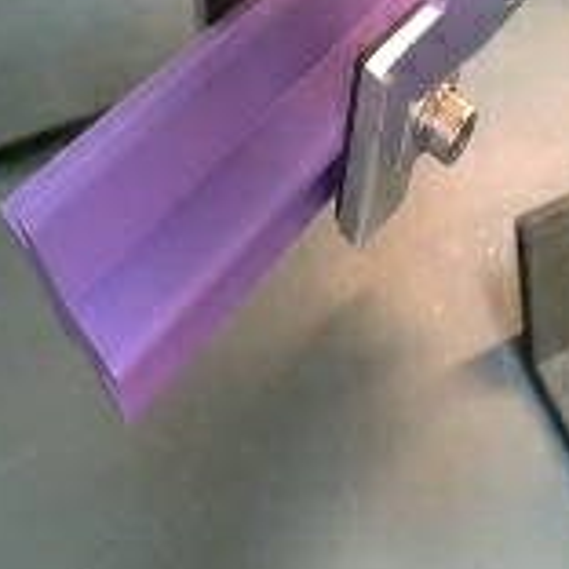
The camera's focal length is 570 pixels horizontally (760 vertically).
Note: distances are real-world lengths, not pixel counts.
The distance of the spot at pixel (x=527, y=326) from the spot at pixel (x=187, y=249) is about 13.9 cm.
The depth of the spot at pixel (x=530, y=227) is 19.7 cm.
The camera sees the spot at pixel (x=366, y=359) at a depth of 21.5 cm.
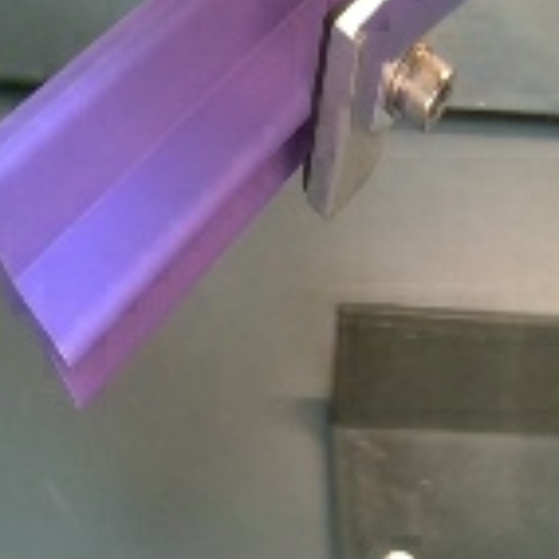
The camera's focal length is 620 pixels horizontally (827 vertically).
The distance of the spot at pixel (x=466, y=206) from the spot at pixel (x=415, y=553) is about 15.0 cm.
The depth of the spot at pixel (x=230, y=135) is 12.7 cm.
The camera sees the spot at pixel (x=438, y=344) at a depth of 27.0 cm.
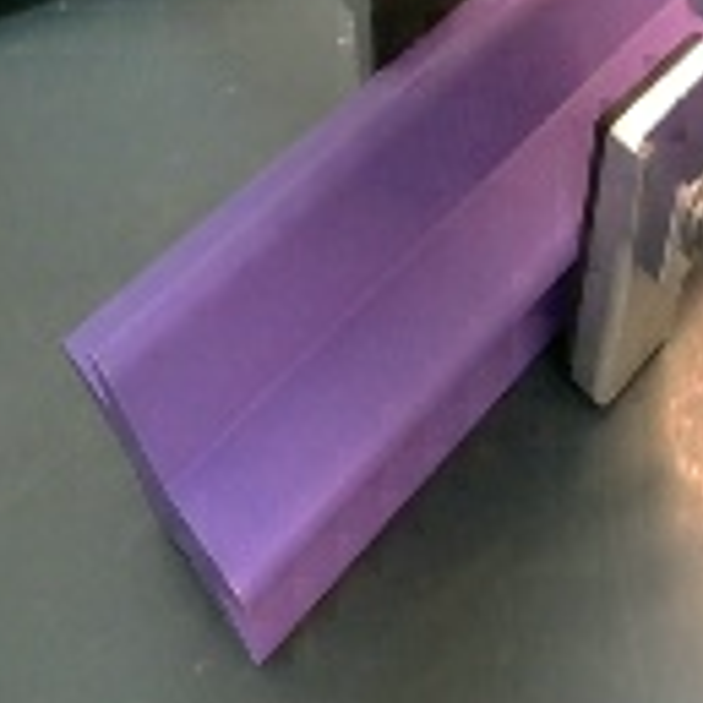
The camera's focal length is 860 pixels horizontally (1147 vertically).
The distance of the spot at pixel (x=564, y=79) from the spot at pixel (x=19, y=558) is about 11.2 cm.
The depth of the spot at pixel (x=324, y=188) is 12.9 cm.
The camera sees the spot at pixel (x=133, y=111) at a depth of 19.1 cm.
